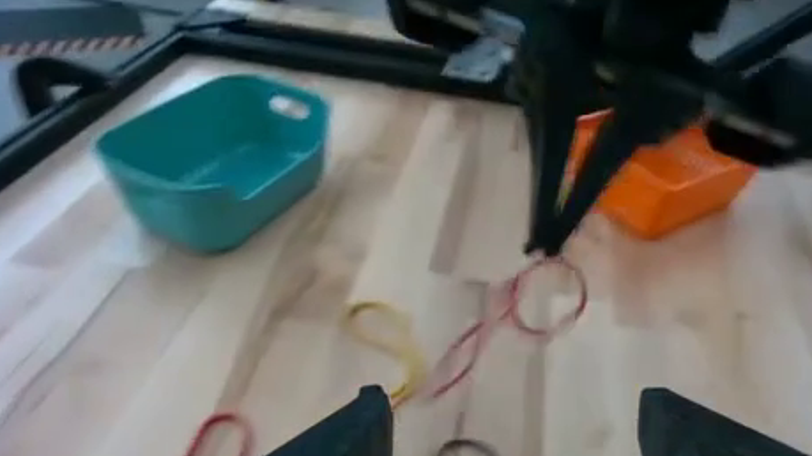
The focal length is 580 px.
Range to the teal basket at pixel <211, 161>? Answer: 18.1 inches
What's the as-the-crow-flies distance from the orange basket at pixel <664, 205> to the teal basket at pixel <211, 161>? Answer: 14.0 inches
What's the camera's distance to the orange basket at pixel <664, 205>? Answer: 16.8 inches
